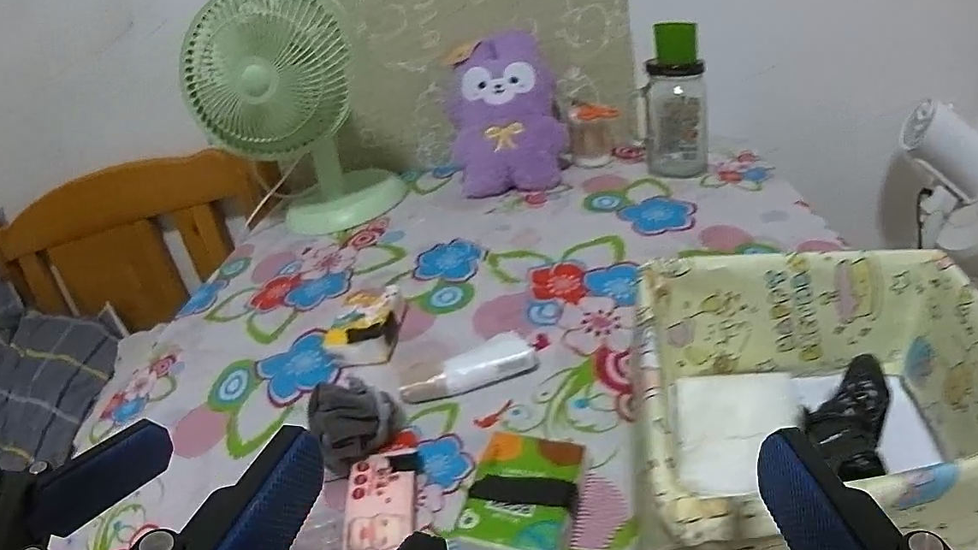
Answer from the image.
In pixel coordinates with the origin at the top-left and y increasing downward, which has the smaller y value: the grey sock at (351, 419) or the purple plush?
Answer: The purple plush.
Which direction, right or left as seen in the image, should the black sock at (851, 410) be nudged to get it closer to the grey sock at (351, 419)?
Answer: Left.
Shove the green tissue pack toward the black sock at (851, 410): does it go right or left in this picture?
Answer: Right.
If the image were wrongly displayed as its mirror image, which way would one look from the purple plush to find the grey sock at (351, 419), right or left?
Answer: Right.
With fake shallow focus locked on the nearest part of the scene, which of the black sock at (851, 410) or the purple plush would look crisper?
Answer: The black sock.
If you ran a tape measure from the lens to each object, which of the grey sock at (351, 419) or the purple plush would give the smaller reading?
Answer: The grey sock.
